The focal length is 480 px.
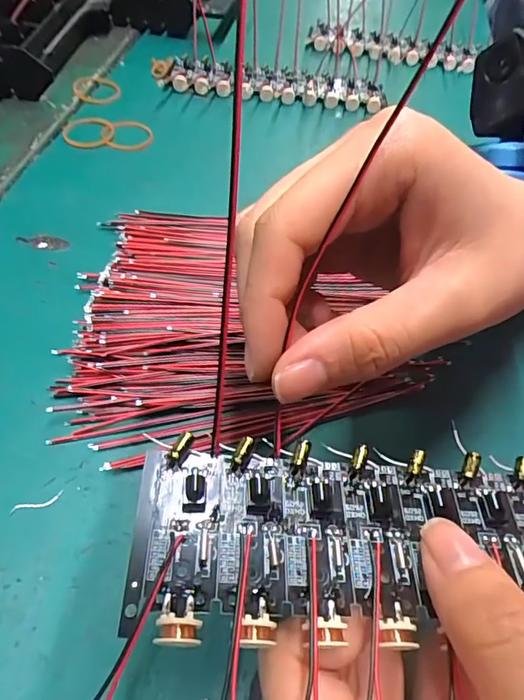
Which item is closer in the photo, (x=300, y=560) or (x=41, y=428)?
(x=300, y=560)

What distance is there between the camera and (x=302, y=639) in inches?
4.20

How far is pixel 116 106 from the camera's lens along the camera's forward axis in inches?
12.93

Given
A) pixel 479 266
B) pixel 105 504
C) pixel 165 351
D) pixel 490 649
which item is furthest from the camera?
pixel 165 351

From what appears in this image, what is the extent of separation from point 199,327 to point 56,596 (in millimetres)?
111

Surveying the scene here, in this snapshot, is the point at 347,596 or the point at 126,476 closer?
the point at 347,596

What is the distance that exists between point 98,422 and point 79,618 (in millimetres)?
68

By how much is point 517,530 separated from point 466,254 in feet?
0.24

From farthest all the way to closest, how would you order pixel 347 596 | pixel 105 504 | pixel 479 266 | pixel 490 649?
pixel 105 504
pixel 479 266
pixel 347 596
pixel 490 649

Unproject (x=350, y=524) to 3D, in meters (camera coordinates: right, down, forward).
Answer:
(0.022, 0.044, 0.120)

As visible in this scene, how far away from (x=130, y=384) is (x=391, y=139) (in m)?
0.13

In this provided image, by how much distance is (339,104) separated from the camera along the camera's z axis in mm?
350

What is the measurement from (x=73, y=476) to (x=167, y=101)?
0.27 metres

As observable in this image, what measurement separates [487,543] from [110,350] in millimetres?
152

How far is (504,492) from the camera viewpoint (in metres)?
0.13

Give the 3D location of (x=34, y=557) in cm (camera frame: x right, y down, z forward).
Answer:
(-7.6, 6.9, 15.9)

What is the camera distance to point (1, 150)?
11.25 inches

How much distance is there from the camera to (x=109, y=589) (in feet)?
0.51

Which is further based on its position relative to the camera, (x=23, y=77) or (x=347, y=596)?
(x=23, y=77)

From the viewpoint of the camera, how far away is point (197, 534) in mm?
112

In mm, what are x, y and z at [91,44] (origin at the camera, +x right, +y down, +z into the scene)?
(-137, -244, 382)

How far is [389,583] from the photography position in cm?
11.2

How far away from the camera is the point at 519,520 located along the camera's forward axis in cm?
12.8
